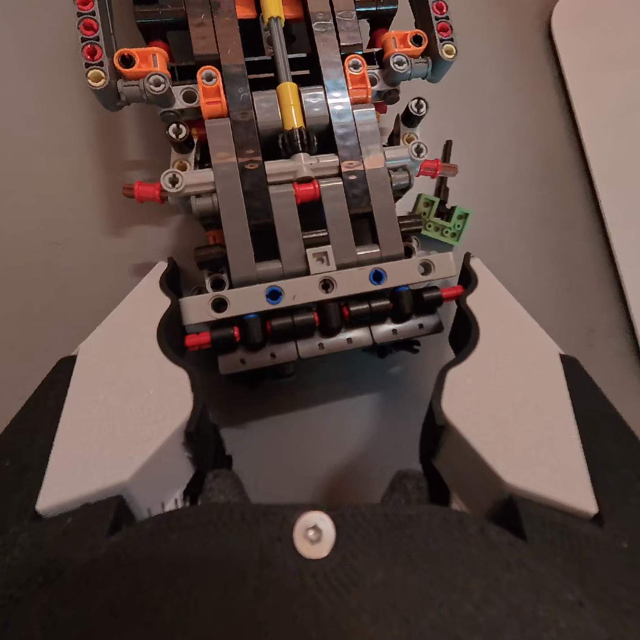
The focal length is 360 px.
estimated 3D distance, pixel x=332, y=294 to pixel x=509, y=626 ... 7.8 cm
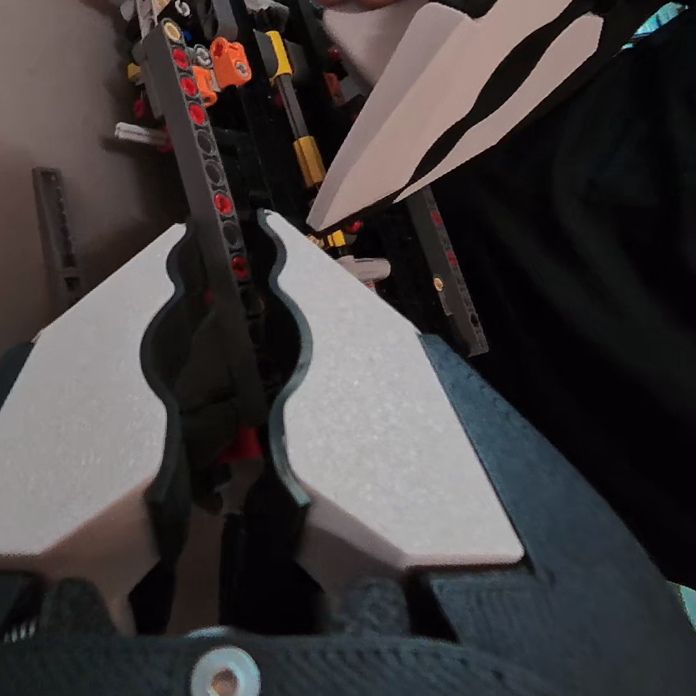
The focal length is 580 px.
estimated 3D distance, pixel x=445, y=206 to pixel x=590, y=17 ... 21.8 cm
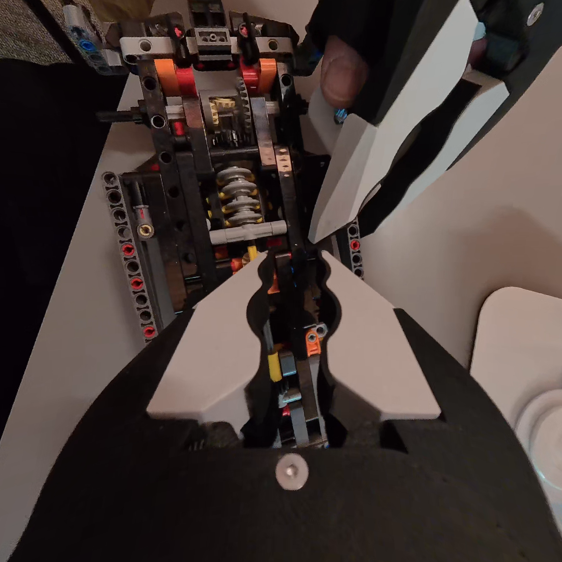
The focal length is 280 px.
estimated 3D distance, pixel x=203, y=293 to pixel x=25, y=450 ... 15.8 cm
